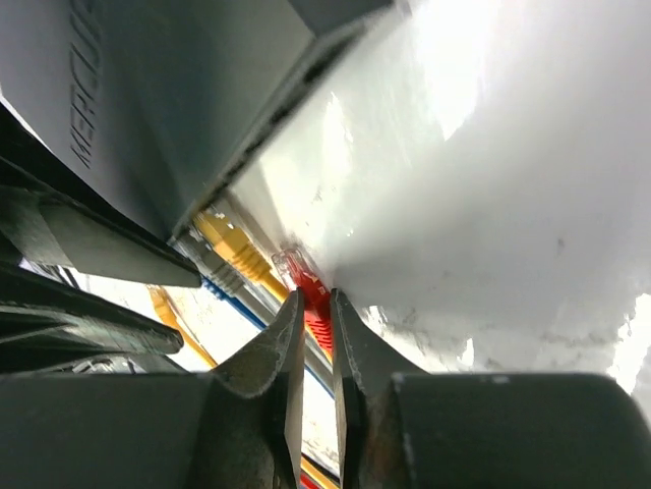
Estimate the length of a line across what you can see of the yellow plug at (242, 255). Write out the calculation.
Real span ≈ 1.1 cm
Opposite edges: (234, 266), (252, 244)
Span in pixels = sqrt((252 - 234)^2 + (266 - 244)^2) = 28 px
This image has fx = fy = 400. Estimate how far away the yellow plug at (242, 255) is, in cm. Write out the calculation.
Distance from the camera = focal length * real span / span in pixels = 400 * 1.1 / 28 = 15.7 cm
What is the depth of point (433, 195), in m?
0.097
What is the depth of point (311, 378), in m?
0.217
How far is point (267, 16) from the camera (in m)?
0.066
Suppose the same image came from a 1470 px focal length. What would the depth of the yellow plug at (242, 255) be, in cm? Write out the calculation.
Distance from the camera = focal length * real span / span in pixels = 1470 * 1.1 / 28 = 57.8 cm
